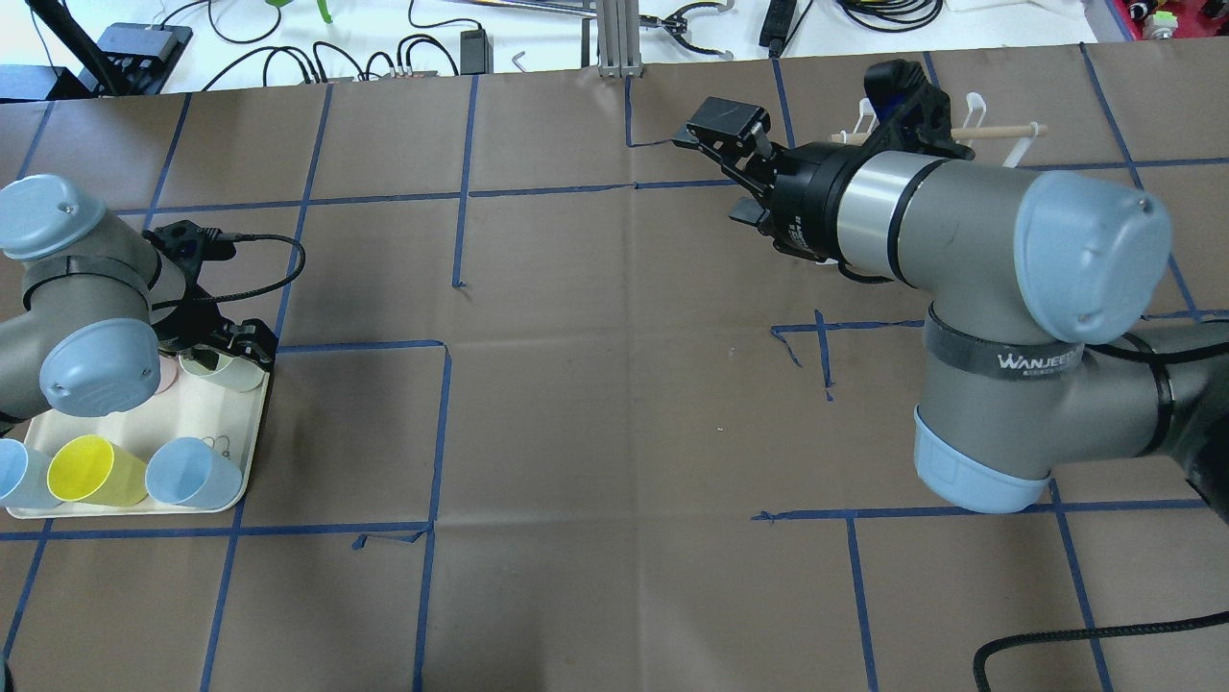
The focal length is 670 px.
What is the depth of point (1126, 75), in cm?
102.9
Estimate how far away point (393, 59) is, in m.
1.19
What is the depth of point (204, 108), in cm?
109.8
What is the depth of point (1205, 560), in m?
0.74
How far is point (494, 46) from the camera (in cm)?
122.4
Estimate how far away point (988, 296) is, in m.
0.34
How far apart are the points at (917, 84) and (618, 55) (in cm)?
68.7
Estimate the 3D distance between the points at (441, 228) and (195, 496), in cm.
46.1
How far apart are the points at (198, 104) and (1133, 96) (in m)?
1.46
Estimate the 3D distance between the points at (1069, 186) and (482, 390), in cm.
68.5
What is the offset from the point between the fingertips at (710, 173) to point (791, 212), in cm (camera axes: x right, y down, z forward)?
3.6, 5.8, -12.6
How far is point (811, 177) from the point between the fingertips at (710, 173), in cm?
15.1
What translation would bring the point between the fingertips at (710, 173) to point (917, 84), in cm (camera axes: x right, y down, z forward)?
11.2, -2.1, -14.1
